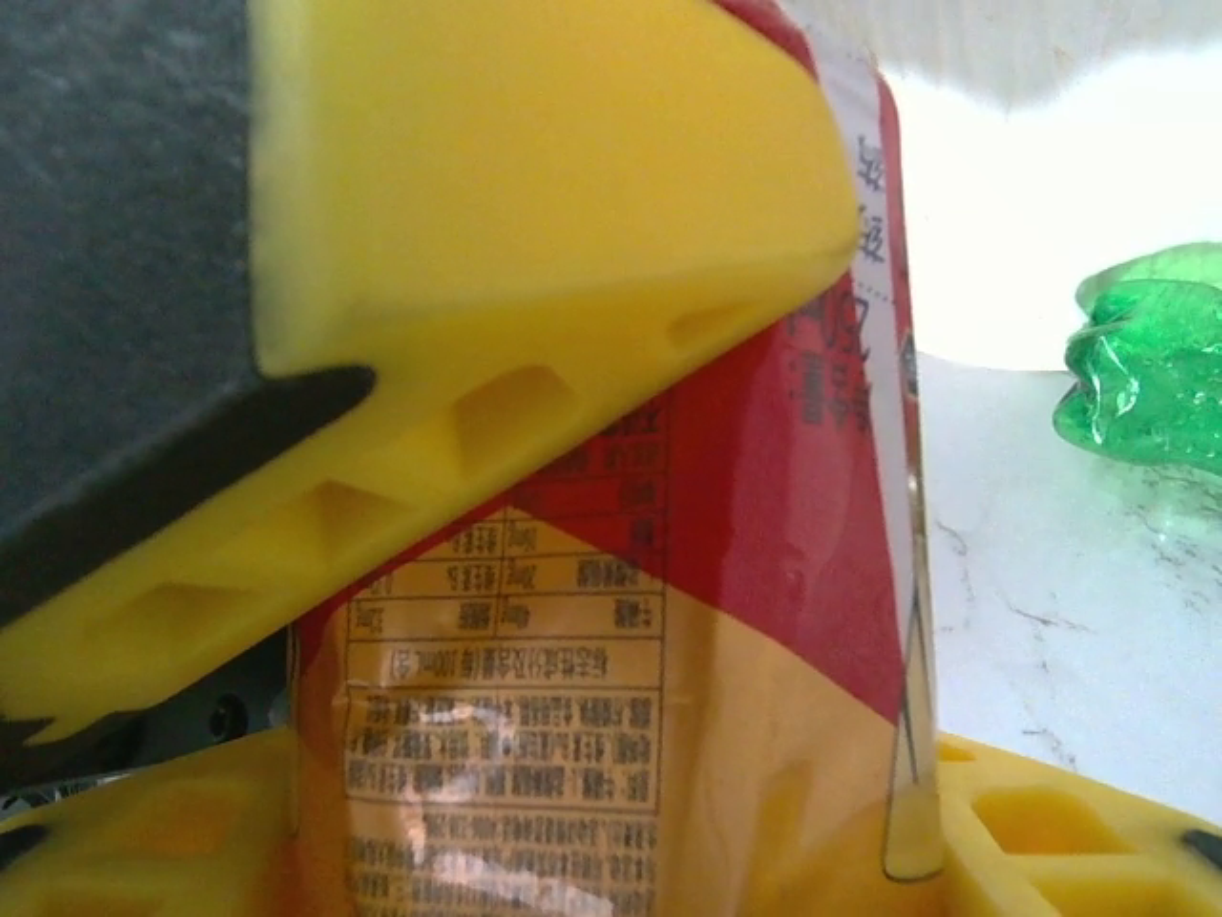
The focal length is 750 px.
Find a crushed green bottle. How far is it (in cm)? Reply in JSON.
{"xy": [1142, 405], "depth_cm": 23.4}
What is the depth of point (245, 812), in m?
0.067
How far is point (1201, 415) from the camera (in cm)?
22.4
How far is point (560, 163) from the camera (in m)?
0.044
